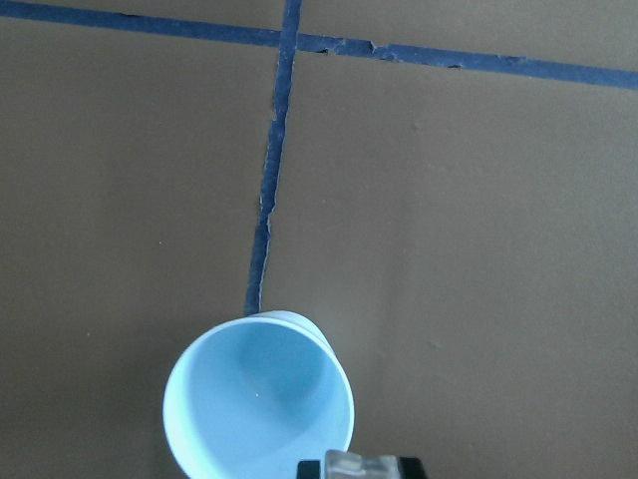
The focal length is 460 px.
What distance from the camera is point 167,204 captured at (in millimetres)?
270

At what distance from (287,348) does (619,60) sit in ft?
0.816

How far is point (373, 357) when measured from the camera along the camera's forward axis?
265 mm

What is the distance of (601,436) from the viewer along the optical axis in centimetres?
26.0

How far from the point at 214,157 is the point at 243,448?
15.7 centimetres

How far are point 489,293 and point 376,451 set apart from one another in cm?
11.2

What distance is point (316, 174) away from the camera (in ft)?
0.874

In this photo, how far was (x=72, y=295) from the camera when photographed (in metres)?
0.272

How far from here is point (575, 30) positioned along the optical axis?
0.854 feet

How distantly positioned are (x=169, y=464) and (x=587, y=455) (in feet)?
0.789

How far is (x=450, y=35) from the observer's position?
10.36 inches

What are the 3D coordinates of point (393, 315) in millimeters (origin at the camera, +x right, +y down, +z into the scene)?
(42, 45, 265)

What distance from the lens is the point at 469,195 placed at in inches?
10.35

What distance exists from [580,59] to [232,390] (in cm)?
26.8

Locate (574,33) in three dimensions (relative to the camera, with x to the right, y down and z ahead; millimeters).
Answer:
(144, -116, 260)

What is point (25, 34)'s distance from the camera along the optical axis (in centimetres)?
27.3

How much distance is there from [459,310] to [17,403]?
26.6 cm

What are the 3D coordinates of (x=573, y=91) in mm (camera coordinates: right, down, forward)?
(144, -83, 260)
